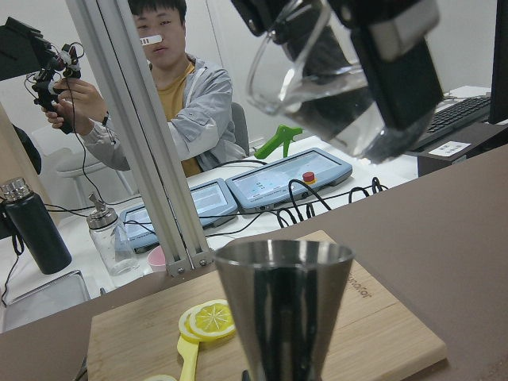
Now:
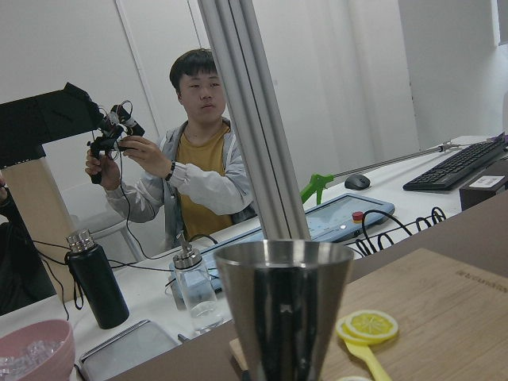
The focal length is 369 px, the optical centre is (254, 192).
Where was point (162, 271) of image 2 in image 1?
hidden
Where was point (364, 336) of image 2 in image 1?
[199, 332]
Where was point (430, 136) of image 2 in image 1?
[444, 80]
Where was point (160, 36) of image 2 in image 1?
out of view
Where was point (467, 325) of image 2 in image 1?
hidden
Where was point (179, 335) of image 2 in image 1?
[102, 289]
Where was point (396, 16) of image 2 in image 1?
out of view
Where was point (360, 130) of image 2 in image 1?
hidden
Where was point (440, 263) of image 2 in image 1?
hidden
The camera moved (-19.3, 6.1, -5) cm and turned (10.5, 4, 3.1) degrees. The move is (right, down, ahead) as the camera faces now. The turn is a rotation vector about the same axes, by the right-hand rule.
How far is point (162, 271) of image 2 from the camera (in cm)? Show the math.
Match in image 1: hidden, so can't triangulate
Estimated depth ≈ 104.3 cm
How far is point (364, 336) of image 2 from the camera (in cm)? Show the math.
Match in image 1: (199, 332)
Lens distortion: small
Corrected for the turn = (199, 332) rotated by (-10.5, -4, -3.1) degrees = (176, 423)
Shift in x = 176 - 364 = -188 px
Pixels from centre = 176 - 254 = -78 px
Depth = (focal length × move right - pixels from centre × move ahead) / shift = (369 × (-19.3) - (-78) × (-5)) / (-188) = (-7121.7 - 390) / (-188) = -7511.7 / (-188) = 40.0 cm
